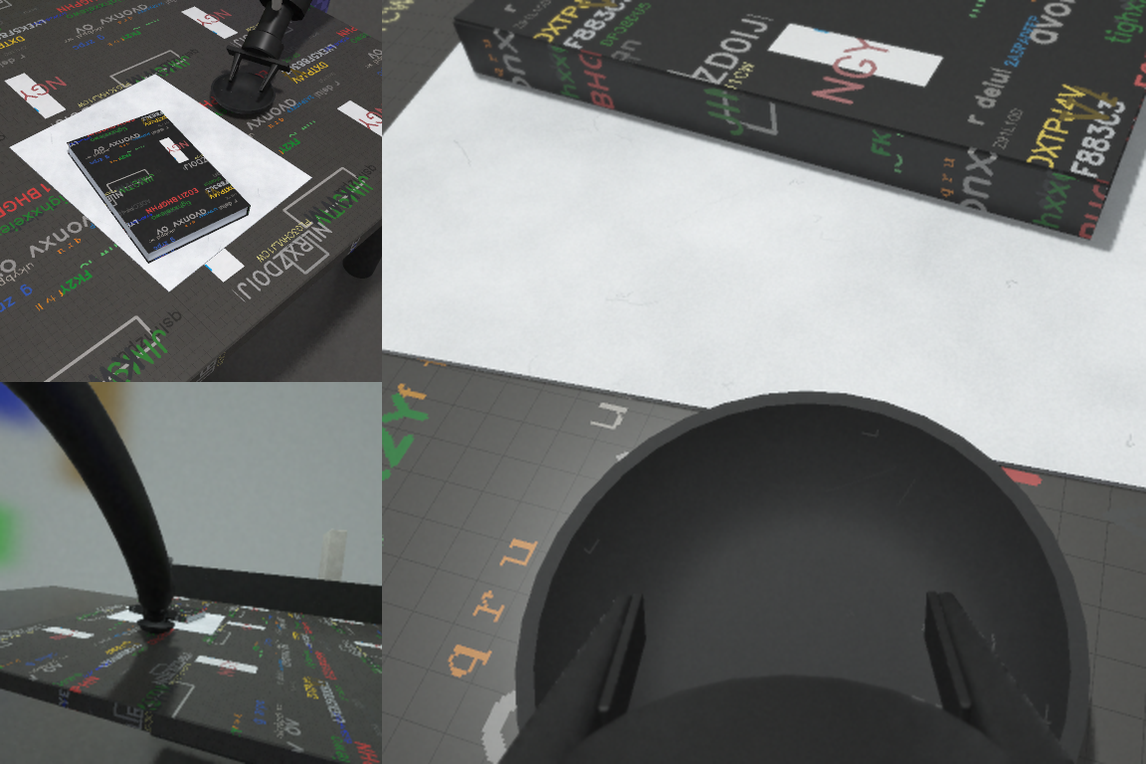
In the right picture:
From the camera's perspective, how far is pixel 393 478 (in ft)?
0.61

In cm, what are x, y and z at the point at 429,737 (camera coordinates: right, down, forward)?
(-6.1, 6.5, 15.2)

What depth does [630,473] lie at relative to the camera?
156 millimetres

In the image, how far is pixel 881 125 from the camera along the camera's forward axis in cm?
21.1

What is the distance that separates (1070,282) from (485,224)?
157 millimetres

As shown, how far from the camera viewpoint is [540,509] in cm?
17.7

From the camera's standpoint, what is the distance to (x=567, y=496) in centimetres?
17.8

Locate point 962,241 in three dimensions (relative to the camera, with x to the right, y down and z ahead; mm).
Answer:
(51, -37, 210)

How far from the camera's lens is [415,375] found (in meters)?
0.20

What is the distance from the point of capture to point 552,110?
0.26 metres

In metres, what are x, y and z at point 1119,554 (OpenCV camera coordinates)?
(0.071, 0.034, 0.159)

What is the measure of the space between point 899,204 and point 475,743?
16.0 centimetres

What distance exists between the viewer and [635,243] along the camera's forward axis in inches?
8.63

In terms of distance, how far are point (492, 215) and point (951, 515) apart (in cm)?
15.2

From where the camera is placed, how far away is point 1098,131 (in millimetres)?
202
